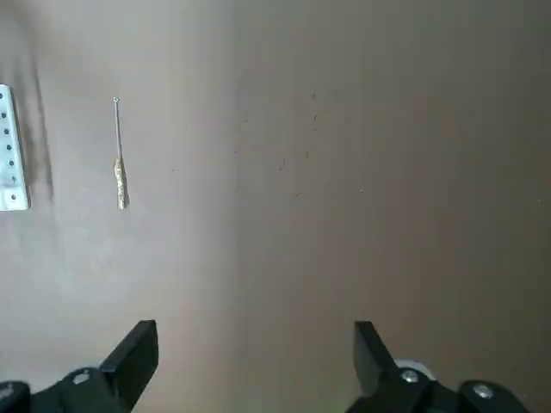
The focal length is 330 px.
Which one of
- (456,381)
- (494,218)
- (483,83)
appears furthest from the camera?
(456,381)

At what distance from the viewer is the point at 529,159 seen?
0.570 m

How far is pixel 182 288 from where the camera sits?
24.76 inches

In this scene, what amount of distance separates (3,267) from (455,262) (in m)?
0.849

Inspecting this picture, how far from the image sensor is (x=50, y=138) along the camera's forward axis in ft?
1.937

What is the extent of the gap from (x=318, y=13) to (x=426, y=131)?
0.268 m

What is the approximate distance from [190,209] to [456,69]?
515 millimetres

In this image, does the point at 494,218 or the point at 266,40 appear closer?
the point at 266,40

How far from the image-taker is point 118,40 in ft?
1.839

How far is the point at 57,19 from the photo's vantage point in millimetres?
558

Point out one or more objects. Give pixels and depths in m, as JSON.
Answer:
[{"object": "rack", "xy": [9, 146], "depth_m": 0.579}, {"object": "brush", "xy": [119, 163], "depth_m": 0.594}]

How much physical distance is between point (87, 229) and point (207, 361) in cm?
34.1

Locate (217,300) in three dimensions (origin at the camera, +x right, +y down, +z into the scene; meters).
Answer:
(-0.112, 0.176, 0.630)

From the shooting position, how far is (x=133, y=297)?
0.635m

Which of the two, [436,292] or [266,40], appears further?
[436,292]

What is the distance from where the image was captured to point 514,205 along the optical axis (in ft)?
1.915

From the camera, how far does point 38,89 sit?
0.578m

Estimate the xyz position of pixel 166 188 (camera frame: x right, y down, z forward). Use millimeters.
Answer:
(-198, -34, 599)
